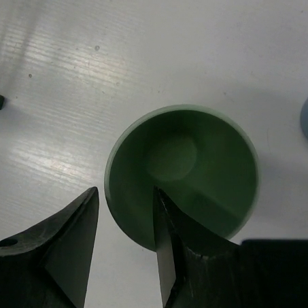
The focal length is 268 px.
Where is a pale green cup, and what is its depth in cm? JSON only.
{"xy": [183, 173], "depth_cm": 23.2}
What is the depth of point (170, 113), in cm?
13.8
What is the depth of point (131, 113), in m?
0.231
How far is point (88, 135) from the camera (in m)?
0.236
